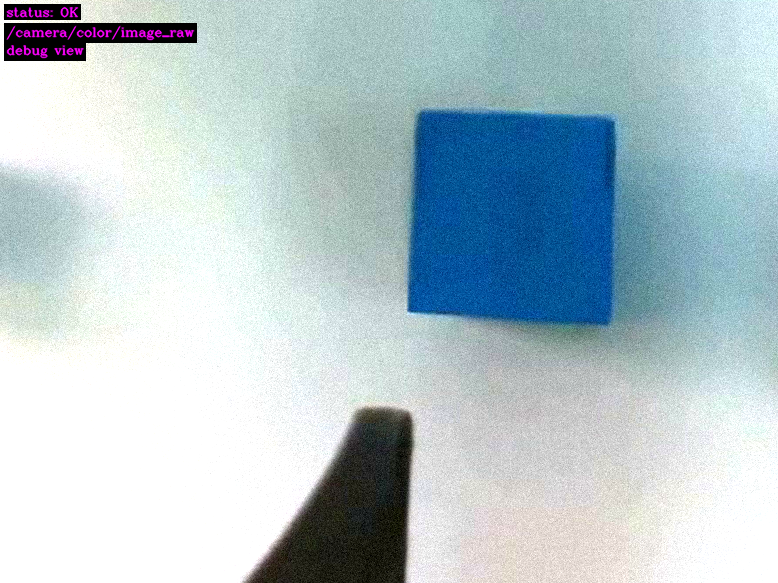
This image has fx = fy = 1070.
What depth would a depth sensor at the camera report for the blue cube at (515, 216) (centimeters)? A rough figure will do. 26
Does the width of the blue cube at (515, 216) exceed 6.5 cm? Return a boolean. False
